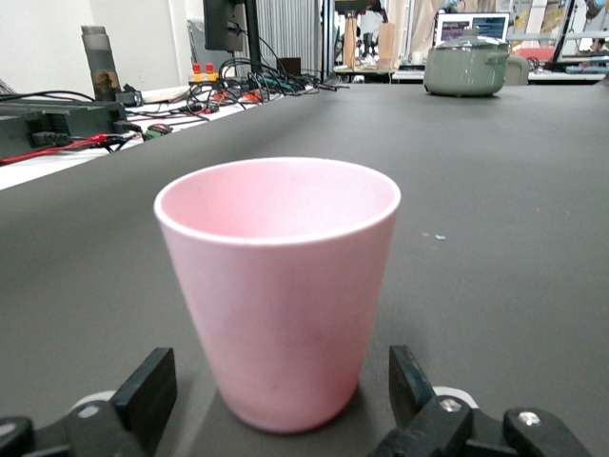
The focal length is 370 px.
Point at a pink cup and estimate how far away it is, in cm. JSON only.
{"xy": [278, 242], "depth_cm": 8.4}
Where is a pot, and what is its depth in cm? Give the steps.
Pixel: (466, 67)
Endpoints: (427, 61), (505, 61)
Apparent size = 505 - 427 = 78 px
Physical size ~ 22.2 cm
Distance from the camera = focal length * physical size / apparent size = 370 * 22.2 / 78 = 105.3 cm
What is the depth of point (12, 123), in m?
0.503
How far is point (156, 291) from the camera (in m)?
0.211
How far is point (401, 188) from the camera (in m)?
0.365
